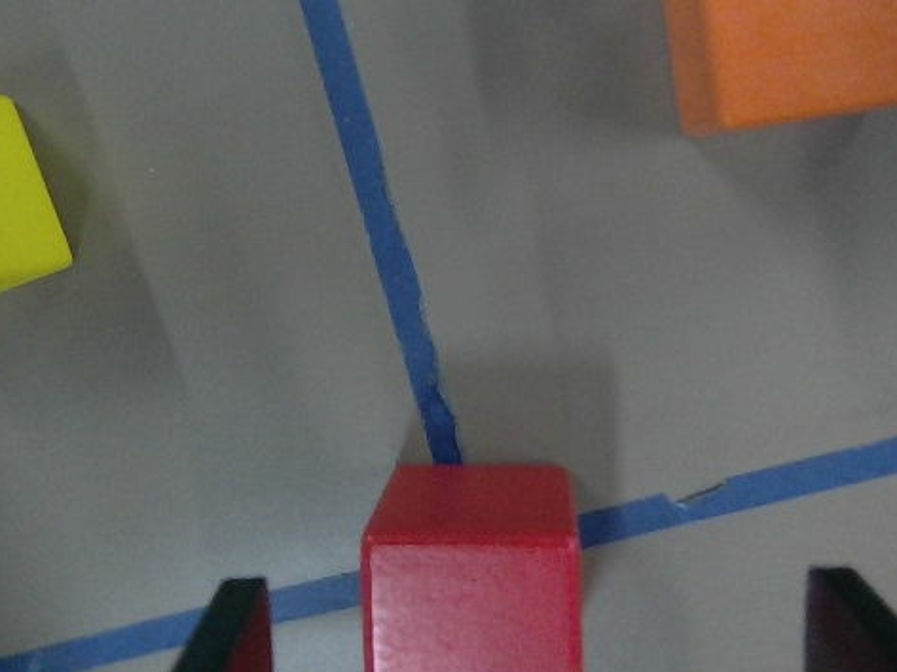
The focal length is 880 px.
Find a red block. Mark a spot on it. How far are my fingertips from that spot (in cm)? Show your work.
Where the fingertips would meet: pixel (531, 591), depth ≈ 16.0 cm
Red block: pixel (469, 547), depth ≈ 19.8 cm
Ahead = object depth - fingertip depth = 19.8 - 16.0 = 3.8 cm
Right of the fingertips ≈ -1.1 cm
Down from the fingertips ≈ 0.4 cm
Distance = sqrt(ahead^2 + right^2 + down^2) = sqrt(3.8^2 + (-1.1)^2 + 0.4^2) = 4.0 cm
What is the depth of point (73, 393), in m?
0.248
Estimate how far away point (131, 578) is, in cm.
25.4
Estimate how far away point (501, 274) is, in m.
0.236
